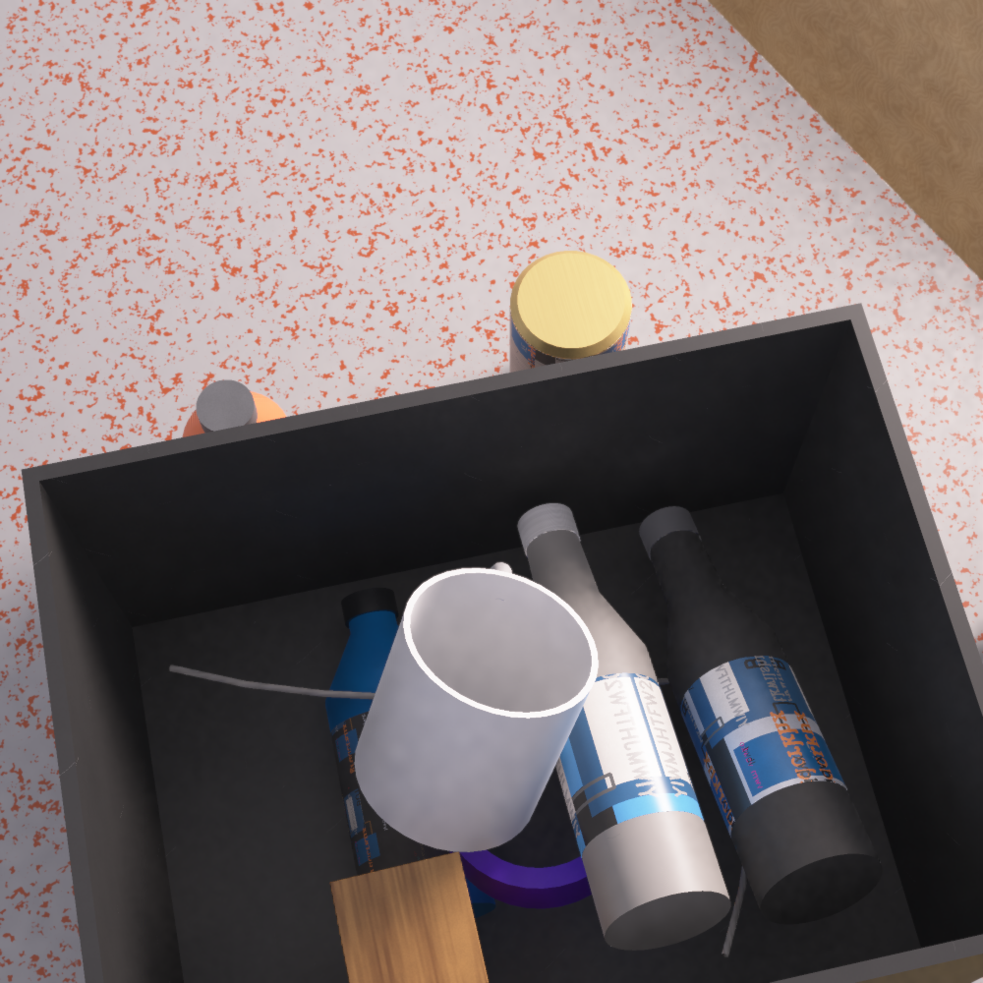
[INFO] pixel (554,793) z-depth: 96.4 cm
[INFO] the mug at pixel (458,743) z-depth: 77.5 cm
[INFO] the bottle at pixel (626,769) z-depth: 81.4 cm
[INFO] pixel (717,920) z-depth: 81.5 cm
